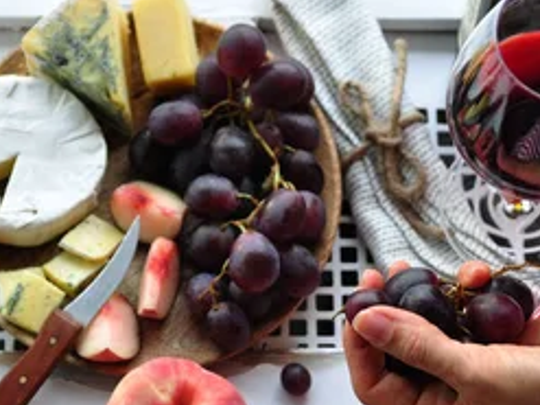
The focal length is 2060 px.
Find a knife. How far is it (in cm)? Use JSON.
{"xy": [33, 366], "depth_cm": 112.5}
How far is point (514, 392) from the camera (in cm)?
96.1
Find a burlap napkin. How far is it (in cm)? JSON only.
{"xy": [366, 117], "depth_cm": 121.4}
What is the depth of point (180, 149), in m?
1.181
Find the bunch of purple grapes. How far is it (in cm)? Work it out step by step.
Position in the image: (239, 182)
Edge pixels: (235, 25), (248, 340)
Span in the image = √((248 − 235)² + (340 − 25)²) = 315 px
True span ≈ 17.8 cm
Depth = focal length × true span ÷ span in the image = 2060 × 17.8 ÷ 315 = 116.4 cm
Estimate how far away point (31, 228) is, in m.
1.151
